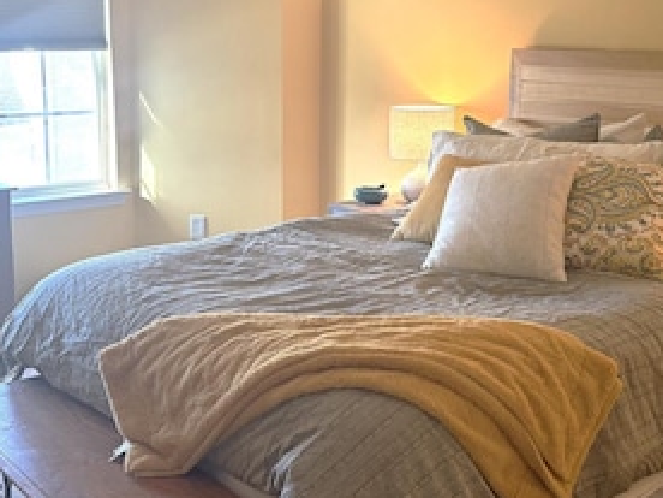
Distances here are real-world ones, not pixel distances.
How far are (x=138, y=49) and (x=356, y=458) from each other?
3.66 meters

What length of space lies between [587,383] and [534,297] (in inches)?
19.0

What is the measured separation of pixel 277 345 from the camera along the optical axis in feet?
7.79

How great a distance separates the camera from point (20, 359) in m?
3.09

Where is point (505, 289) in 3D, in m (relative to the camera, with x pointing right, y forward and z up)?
(0.48, 2.91, -0.11)

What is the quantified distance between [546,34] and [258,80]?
4.66 ft

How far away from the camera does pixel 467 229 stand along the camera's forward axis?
3092mm

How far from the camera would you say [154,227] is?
547cm

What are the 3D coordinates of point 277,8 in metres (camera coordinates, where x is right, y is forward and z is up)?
(-0.24, 4.78, 1.08)

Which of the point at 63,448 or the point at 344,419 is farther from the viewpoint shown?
the point at 63,448

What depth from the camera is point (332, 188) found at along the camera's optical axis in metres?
5.14

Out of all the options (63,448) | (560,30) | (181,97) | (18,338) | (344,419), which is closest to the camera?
(344,419)

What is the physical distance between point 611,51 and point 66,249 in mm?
2805

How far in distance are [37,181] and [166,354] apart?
9.84ft

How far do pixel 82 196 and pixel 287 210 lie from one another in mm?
1058

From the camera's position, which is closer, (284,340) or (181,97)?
(284,340)

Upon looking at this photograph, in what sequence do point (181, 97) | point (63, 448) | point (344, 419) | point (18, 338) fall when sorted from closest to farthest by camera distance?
1. point (344, 419)
2. point (63, 448)
3. point (18, 338)
4. point (181, 97)

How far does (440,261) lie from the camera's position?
311 centimetres

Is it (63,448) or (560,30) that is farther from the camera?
(560,30)

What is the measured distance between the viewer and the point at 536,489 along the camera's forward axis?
7.33ft

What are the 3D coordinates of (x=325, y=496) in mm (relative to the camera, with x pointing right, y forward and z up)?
(-11, 2045, -467)

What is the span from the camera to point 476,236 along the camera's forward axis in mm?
3065

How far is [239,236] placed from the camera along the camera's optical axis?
11.6 feet
